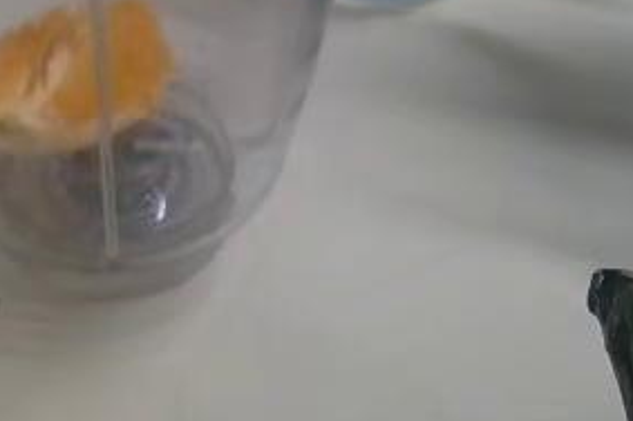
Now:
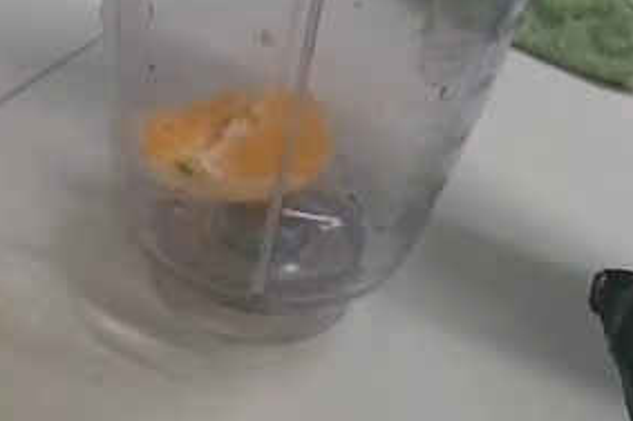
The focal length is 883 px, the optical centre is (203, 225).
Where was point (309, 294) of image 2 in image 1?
[177, 245]
